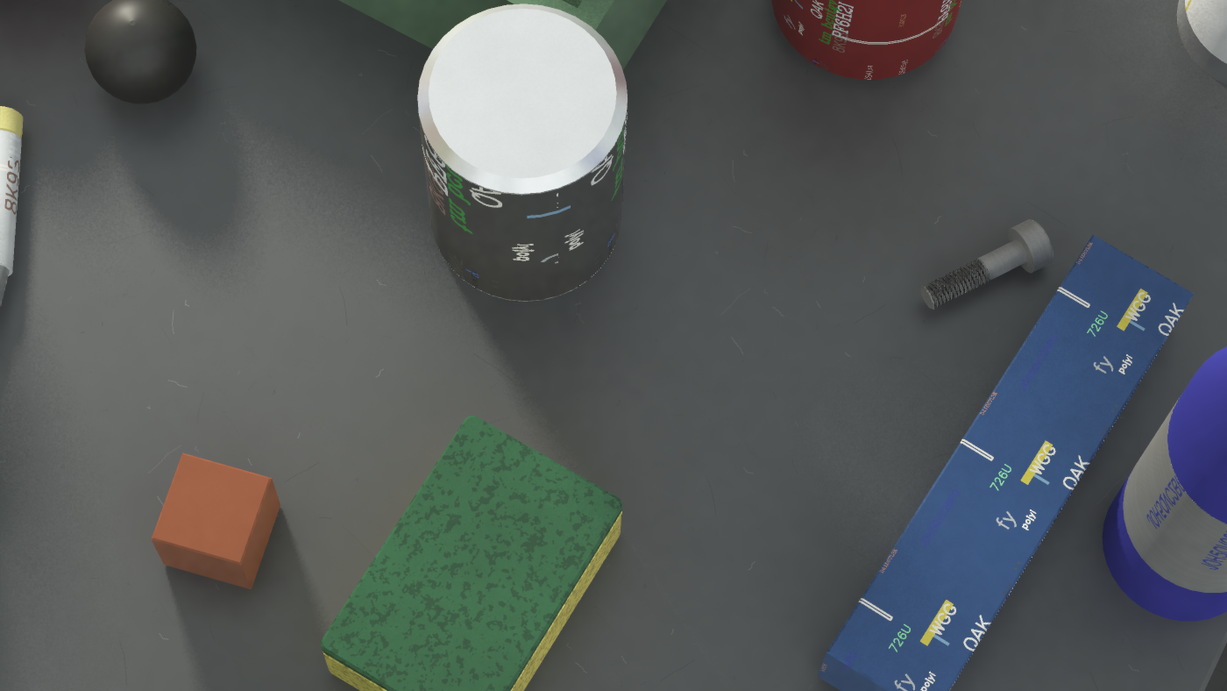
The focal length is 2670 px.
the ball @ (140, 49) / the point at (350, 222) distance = 10cm
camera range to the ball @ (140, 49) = 102cm
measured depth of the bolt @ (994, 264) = 102cm
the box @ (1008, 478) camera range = 97cm
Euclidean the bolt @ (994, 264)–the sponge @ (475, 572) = 24cm
